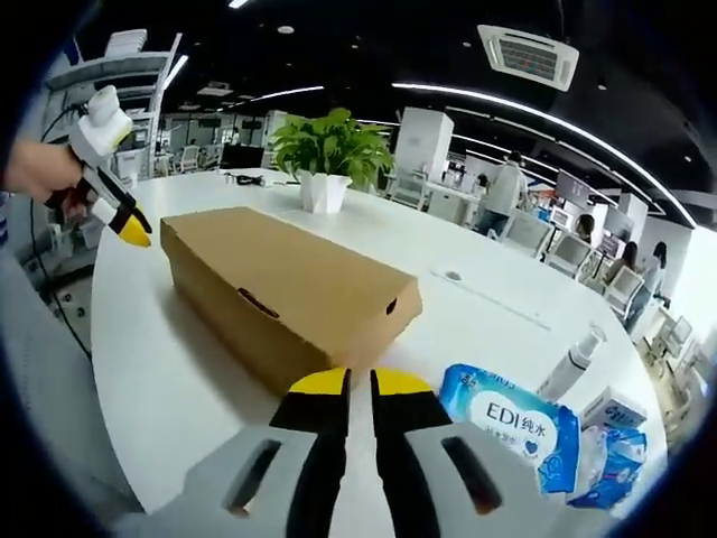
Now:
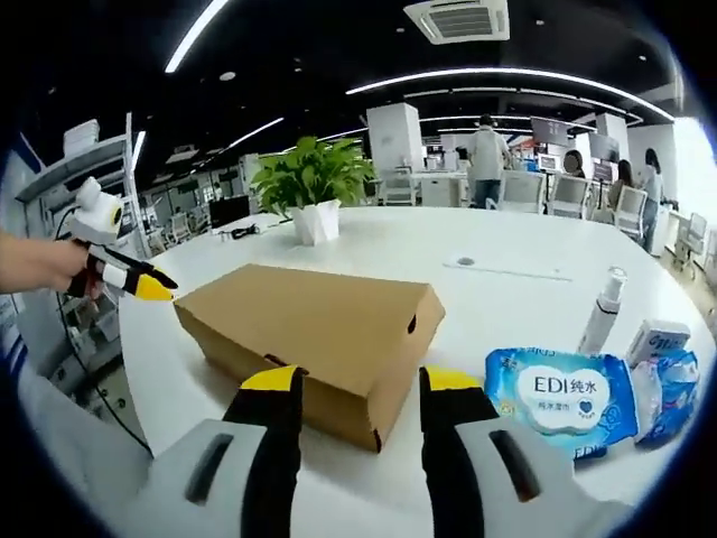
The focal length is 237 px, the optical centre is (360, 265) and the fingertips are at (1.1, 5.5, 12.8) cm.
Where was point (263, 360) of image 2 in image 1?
[235, 293]
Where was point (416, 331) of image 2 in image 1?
[392, 315]
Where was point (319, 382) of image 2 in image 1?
[286, 329]
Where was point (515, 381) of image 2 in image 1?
[470, 400]
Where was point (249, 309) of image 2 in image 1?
[232, 244]
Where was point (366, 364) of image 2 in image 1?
[339, 328]
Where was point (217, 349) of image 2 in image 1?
[190, 275]
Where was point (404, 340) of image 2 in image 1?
[381, 318]
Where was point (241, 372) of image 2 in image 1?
[206, 305]
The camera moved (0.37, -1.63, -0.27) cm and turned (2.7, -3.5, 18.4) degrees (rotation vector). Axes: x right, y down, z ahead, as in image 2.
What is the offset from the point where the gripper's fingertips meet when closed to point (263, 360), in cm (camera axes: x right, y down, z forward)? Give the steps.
In image 1: (235, 293)
Lens distortion: too large to triangulate
Depth ~ 16.1 cm
Right of the camera ~ -7.4 cm
Down from the camera ~ 7.3 cm
Offset = (right, down, depth) - fingertips = (-7.4, 7.3, 16.1) - (1.1, 5.5, 12.8) = (-8.5, 1.8, 3.3) cm
Is that point where the fingertips would close? no
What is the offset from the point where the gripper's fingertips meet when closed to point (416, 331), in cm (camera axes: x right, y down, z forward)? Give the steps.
In image 1: (392, 315)
Lens distortion: too large to triangulate
Depth ~ 19.0 cm
Right of the camera ~ 4.7 cm
Down from the camera ~ 5.5 cm
Offset = (right, down, depth) - fingertips = (4.7, 5.5, 19.0) - (1.1, 5.5, 12.8) = (3.6, 0.0, 6.2) cm
Is that point where the fingertips would close? no
